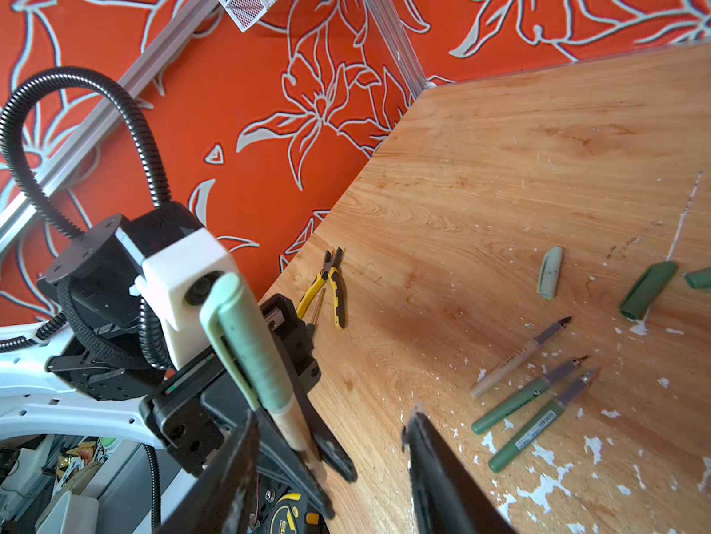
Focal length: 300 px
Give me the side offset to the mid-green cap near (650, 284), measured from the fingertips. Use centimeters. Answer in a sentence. The side-to-side move that centers the gripper on the mid-green cap near (650, 284) is 28.8 centimeters right.
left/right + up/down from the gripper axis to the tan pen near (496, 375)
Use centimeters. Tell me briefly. Go 17.0 centimeters right and 15.2 centimeters down.
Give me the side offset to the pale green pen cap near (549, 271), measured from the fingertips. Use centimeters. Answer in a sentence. The side-to-side move that centers the gripper on the pale green pen cap near (549, 271) is 23.9 centimeters right.
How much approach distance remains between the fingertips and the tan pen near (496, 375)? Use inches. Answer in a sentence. For the fingertips to be even with the tan pen near (496, 375), the arm must advance 6.3 inches.
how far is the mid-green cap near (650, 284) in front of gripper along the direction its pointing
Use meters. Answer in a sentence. Counting only the direction the gripper points, the mid-green cap near (650, 284) is ahead of the jaw tips by 0.165 meters.
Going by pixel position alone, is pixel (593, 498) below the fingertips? Yes.
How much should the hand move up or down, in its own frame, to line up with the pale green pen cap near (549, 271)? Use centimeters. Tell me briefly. Go 7.1 centimeters down.
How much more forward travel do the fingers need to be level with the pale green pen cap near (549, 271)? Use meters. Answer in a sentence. Counting only the direction the gripper points, the pale green pen cap near (549, 271) is ahead of the jaw tips by 0.221 meters.
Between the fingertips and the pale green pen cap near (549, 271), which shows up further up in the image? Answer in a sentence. The pale green pen cap near (549, 271) is further up in the image.
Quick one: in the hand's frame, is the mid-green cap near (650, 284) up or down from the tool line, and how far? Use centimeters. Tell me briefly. It's 5.3 centimeters down in the gripper's frame.
